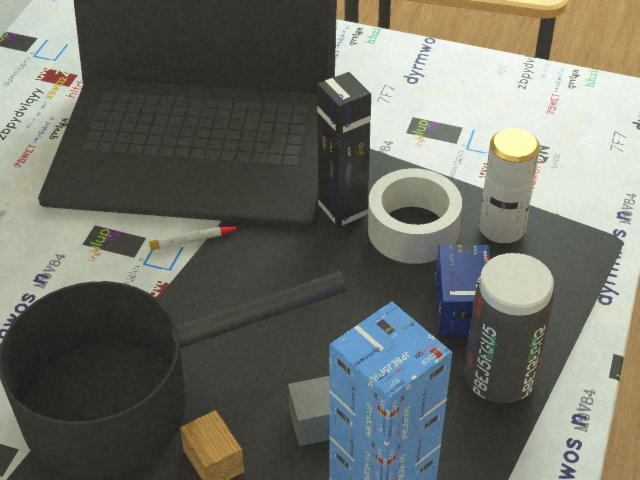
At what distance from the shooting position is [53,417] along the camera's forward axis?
113.9 centimetres

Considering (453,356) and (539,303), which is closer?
(539,303)

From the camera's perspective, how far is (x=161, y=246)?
4.246 ft

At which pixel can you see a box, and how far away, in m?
(457,285), 1.185 m

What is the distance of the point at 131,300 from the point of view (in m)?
1.15

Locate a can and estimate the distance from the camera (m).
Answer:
(508, 185), 1.230 m

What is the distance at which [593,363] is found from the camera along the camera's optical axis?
3.897ft

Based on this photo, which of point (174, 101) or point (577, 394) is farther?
point (174, 101)

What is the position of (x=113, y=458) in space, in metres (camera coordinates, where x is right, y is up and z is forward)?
(-0.194, -0.205, 1.075)

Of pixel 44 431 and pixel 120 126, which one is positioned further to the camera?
pixel 120 126

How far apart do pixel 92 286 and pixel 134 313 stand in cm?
5.2

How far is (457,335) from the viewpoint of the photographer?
121.1 centimetres

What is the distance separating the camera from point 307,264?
1.28 metres

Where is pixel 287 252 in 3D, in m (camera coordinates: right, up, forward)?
(-0.037, -0.014, 1.295)

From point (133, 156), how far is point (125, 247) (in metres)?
0.14

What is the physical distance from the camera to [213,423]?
42.88 inches

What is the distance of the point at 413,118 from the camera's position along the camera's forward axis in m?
1.46

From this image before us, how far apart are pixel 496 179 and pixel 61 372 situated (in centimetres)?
50.1

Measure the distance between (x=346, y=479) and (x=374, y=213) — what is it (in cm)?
33.1
